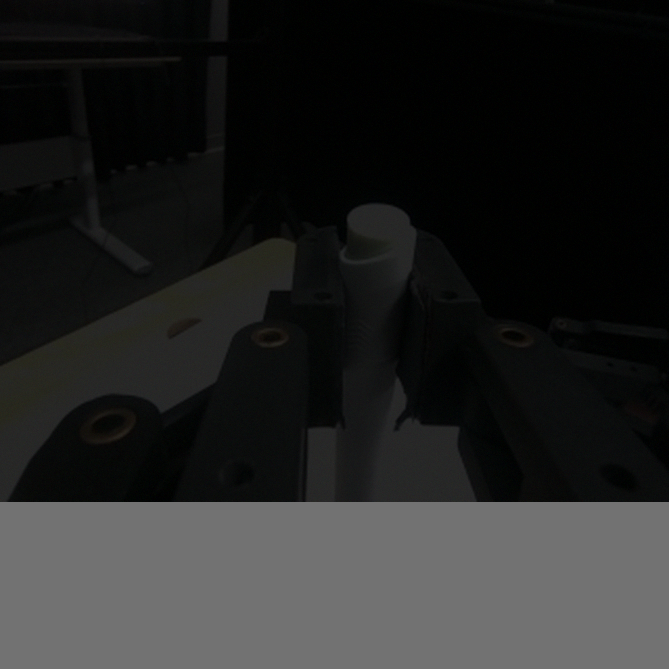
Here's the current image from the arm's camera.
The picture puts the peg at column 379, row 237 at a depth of 9 centimeters.
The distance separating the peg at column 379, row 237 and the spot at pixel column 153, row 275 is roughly 165 centimeters.
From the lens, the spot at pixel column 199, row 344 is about 46 centimeters away.
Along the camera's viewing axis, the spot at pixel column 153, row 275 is 160 centimeters out.
